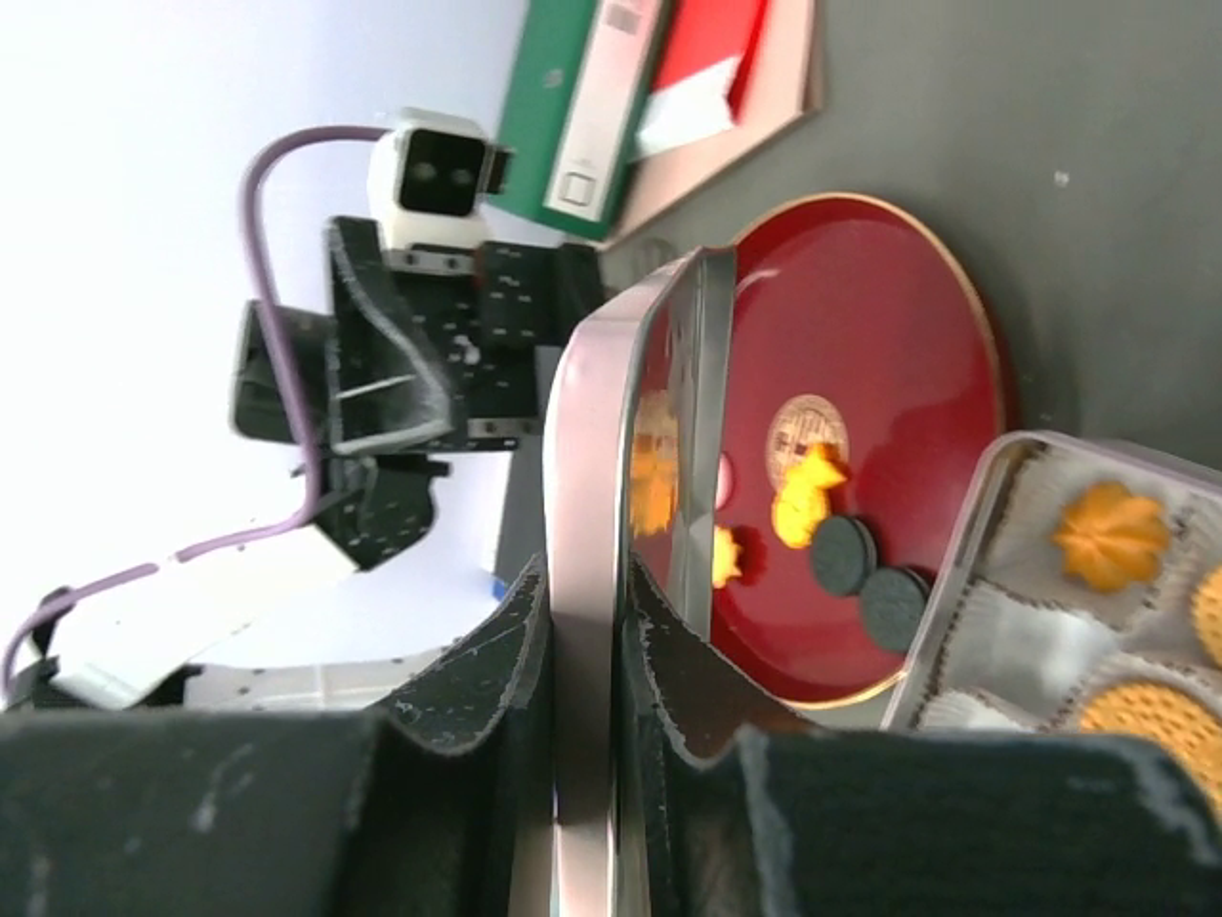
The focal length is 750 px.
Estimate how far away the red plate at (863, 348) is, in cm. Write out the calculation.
True size ~ 27.0 cm
Opposite edges: (843, 703), (881, 204)
Apparent size = sqrt((881 - 843)**2 + (703 - 204)**2) = 500 px
Distance from the camera = focal length * true size / apparent size = 750 * 27.0 / 500 = 40.5 cm
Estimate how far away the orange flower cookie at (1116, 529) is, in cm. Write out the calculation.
True size ~ 3.9 cm
Opposite edges: (1089, 585), (1133, 494)
Apparent size = sqrt((1133 - 1089)**2 + (585 - 494)**2) = 101 px
Distance from the camera = focal length * true size / apparent size = 750 * 3.9 / 101 = 29.0 cm
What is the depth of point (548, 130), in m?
0.624
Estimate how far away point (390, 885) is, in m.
0.030
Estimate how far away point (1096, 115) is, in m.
0.317
